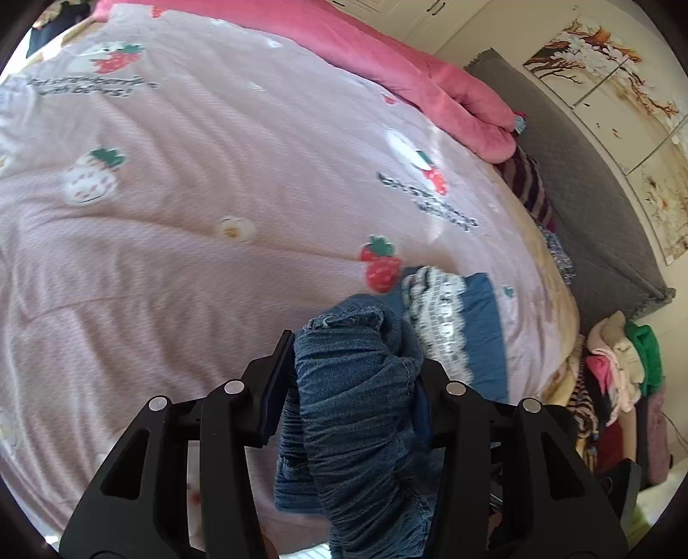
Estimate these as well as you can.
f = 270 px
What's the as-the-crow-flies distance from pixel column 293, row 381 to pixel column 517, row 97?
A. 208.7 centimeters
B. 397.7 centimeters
A.
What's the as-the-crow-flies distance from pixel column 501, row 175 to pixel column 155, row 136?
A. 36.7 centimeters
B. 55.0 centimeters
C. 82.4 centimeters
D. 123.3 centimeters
D.
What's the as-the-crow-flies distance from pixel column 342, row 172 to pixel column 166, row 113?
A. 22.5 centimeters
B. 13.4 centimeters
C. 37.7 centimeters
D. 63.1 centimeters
A.
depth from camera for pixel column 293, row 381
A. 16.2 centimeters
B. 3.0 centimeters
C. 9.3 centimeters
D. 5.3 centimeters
C.
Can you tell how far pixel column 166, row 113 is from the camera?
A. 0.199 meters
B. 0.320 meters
A.
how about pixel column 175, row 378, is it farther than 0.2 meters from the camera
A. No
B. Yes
A.
